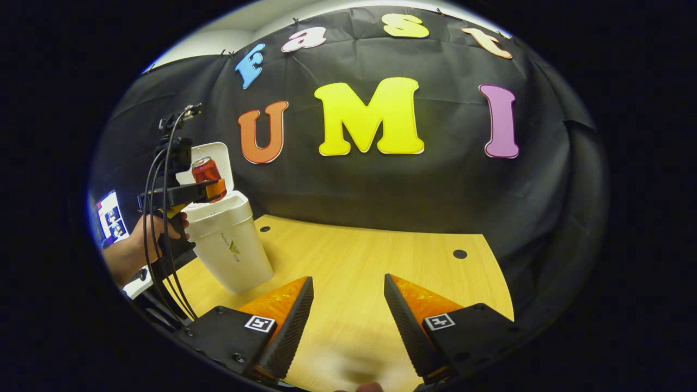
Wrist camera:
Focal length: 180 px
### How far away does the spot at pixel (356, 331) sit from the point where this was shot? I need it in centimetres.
28.5

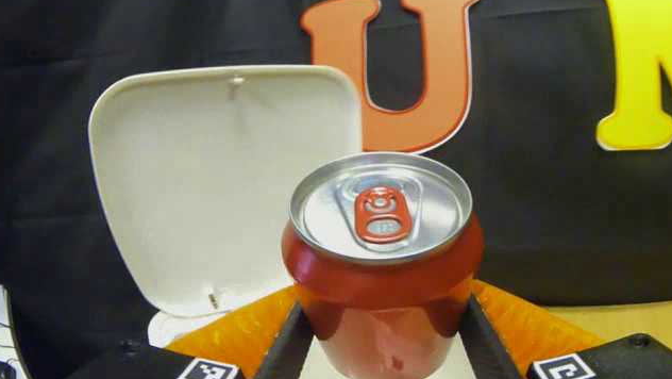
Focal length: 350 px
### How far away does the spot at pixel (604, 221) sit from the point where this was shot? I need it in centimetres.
35.7

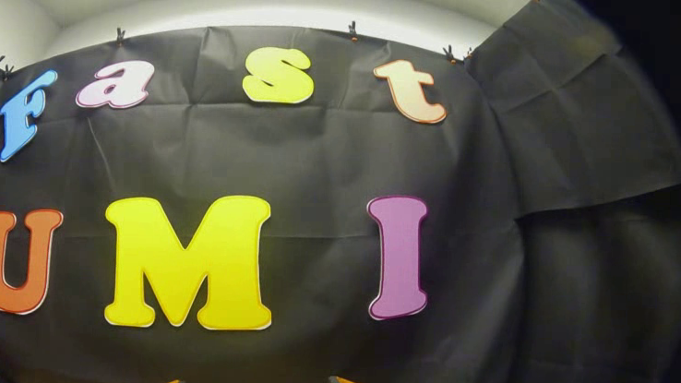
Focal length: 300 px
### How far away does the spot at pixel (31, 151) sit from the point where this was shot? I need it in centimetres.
47.1

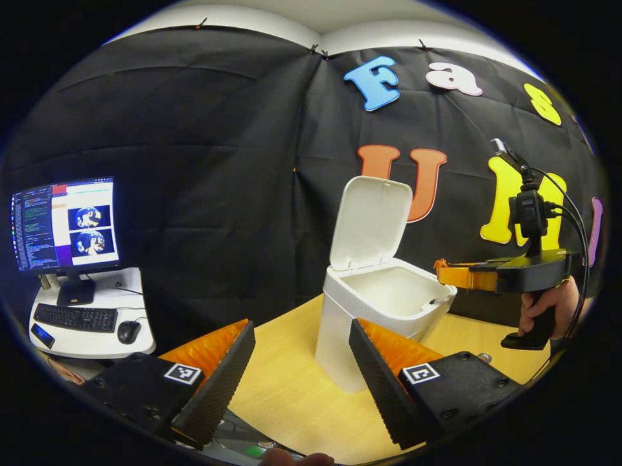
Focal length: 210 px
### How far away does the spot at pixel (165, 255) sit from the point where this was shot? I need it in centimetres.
65.6

